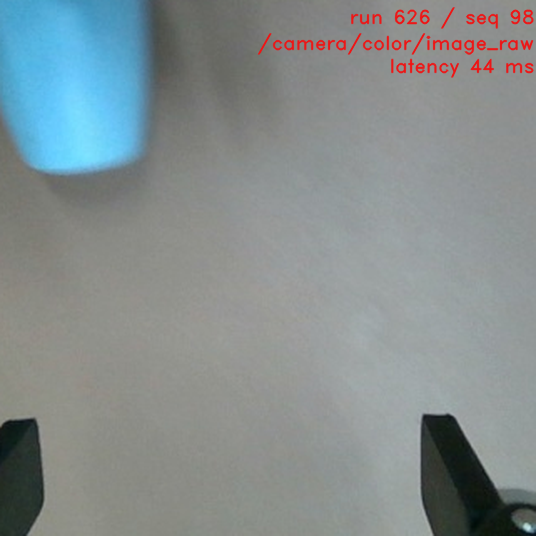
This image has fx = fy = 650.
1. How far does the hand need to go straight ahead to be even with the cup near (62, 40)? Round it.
about 11 cm
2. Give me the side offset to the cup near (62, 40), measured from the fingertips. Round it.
7 cm to the left
